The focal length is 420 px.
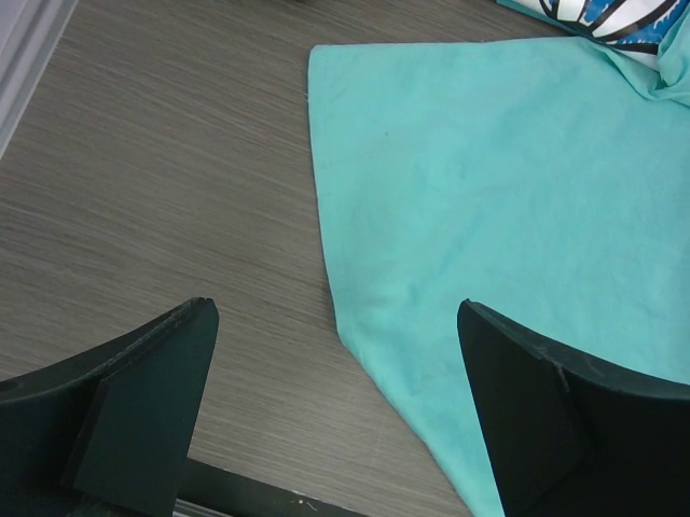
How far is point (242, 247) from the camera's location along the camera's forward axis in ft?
1.134

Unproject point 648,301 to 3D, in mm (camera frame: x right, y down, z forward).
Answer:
(275, 37, 381)

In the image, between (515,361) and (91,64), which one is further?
(91,64)

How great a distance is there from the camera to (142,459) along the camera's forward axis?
95 millimetres

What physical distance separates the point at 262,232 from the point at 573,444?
11.77 inches

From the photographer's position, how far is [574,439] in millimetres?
76

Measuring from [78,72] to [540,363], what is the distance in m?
0.405

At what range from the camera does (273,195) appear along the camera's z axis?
35.2cm

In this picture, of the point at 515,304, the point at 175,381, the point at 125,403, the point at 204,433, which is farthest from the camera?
the point at 515,304

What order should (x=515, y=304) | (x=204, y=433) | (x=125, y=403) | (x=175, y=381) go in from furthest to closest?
1. (x=515, y=304)
2. (x=204, y=433)
3. (x=175, y=381)
4. (x=125, y=403)

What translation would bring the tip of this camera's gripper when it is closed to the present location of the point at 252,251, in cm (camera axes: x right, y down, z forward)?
(-7.3, -2.6, 19.7)

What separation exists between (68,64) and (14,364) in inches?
9.57

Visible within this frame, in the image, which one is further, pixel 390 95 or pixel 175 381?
pixel 390 95

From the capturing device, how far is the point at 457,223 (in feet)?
1.197

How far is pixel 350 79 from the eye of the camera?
1.203 ft

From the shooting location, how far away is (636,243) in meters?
0.384

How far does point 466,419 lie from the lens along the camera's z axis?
1.157 feet

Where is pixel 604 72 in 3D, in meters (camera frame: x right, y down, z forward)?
(0.243, -0.177, 0.394)

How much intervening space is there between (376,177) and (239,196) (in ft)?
0.380

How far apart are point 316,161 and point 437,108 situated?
0.118 metres

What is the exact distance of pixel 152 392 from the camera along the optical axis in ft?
0.326

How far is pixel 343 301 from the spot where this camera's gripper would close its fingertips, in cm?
19.8

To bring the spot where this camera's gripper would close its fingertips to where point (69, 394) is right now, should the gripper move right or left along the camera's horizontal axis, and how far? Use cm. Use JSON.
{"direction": "left", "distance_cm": 4.3}

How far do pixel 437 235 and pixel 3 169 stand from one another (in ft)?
1.157

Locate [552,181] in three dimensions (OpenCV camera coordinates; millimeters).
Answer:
(187, -72, 380)

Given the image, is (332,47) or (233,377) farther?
(332,47)

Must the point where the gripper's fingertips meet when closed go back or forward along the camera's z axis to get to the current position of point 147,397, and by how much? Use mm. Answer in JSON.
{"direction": "back", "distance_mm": 52}
